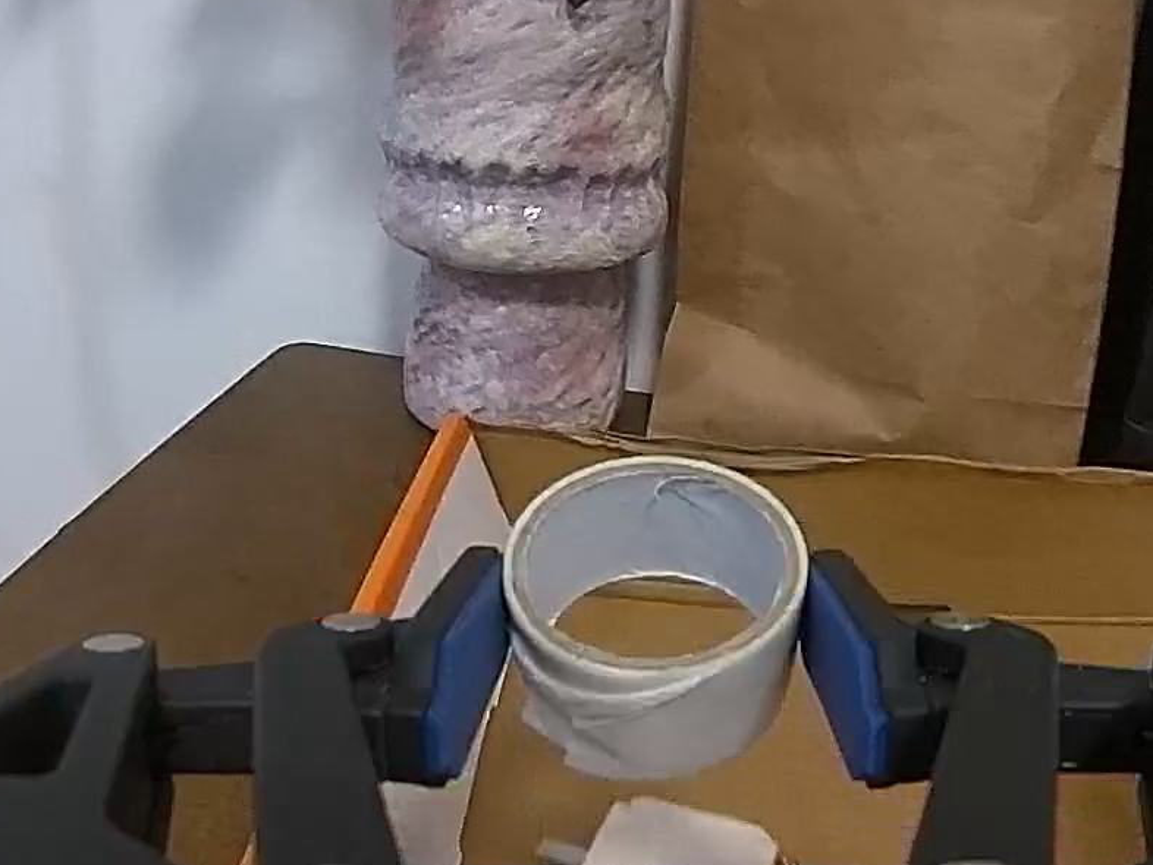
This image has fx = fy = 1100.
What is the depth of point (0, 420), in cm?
71.8
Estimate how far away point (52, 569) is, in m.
0.376
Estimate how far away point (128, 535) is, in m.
0.408
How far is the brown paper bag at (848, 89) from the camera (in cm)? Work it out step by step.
Real size: about 20.4 cm
Opposite edges: (690, 74), (1122, 117)
Size in pixels = sqrt((1122 - 690)^2 + (117 - 74)^2) = 434 px
Distance = focal length * real size / size in pixels = 1100 * 20.4 / 434 = 51.7 cm
